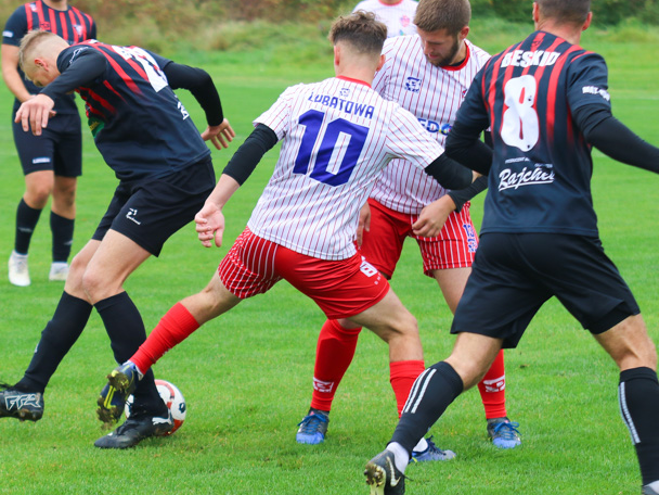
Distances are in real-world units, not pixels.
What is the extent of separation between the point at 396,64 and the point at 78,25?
7.25m

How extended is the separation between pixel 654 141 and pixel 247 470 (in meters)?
24.6

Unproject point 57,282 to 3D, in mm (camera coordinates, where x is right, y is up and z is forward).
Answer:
(-2329, -302, 17432)

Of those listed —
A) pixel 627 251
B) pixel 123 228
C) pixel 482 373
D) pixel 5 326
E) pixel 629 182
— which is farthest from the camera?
pixel 629 182

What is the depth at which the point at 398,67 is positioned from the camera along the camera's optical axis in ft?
33.3

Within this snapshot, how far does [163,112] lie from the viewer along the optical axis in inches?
401

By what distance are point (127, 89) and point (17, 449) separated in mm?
1843

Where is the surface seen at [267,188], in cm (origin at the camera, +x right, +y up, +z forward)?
(-28, 27, 926)

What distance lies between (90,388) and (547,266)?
4.75 meters

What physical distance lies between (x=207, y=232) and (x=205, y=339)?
5620 millimetres

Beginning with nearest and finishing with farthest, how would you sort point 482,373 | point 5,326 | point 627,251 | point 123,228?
point 482,373
point 123,228
point 5,326
point 627,251

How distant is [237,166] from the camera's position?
838 centimetres

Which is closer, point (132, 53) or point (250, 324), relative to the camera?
point (132, 53)

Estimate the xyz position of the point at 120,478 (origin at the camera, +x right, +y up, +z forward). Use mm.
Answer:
(-892, -985, 8705)

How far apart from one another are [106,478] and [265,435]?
149 cm

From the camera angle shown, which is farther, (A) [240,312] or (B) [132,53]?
(A) [240,312]

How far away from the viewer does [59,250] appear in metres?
17.6

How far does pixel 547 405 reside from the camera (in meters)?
10.7

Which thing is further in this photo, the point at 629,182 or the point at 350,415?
the point at 629,182

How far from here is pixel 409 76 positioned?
1014cm

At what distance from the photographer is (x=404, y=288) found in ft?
54.4

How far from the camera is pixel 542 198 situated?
7616 millimetres

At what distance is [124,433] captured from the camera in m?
9.82
